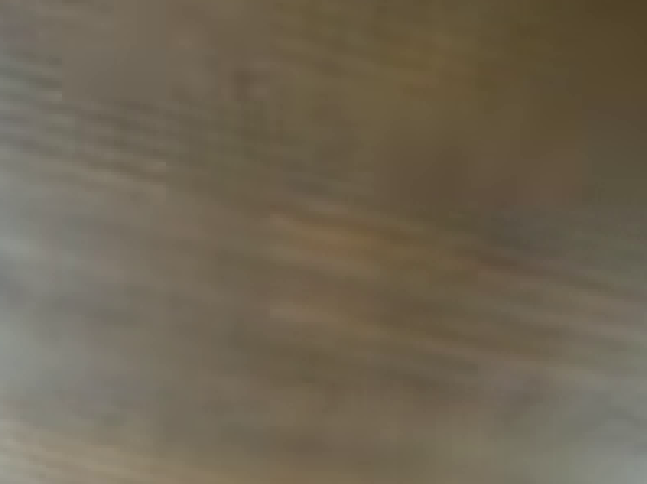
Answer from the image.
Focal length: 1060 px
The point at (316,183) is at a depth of 12 centimetres.
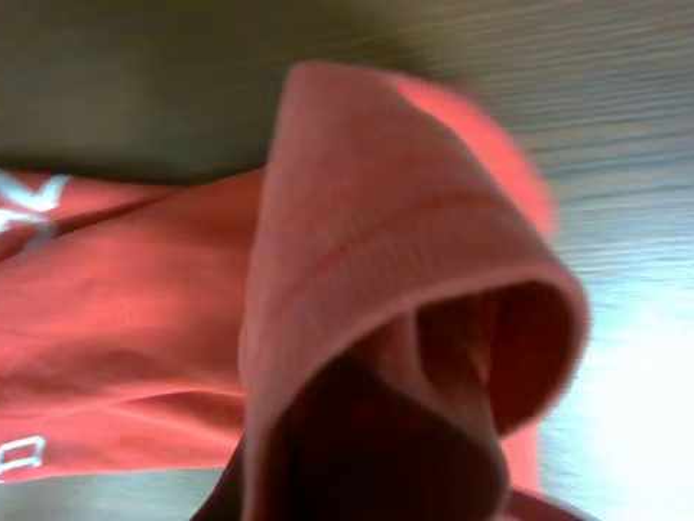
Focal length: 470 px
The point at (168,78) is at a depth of 19 centimetres.
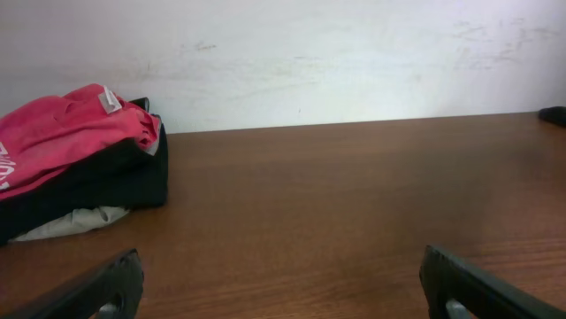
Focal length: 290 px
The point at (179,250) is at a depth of 33 centimetres.
